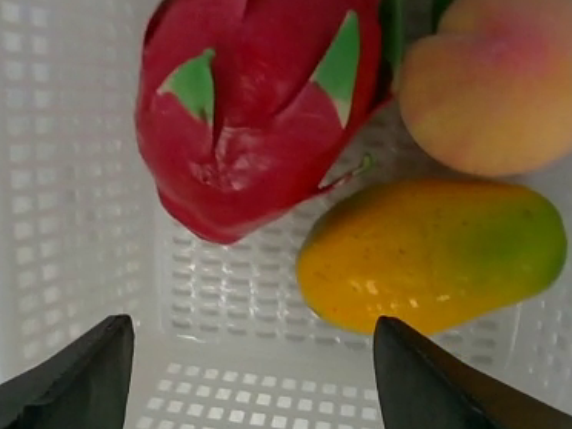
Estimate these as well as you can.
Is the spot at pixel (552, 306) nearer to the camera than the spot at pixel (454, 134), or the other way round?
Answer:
Pretty sure it's the spot at pixel (454, 134).
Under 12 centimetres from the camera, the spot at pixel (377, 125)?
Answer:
no
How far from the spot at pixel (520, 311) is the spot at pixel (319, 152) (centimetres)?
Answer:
About 14.1 centimetres.
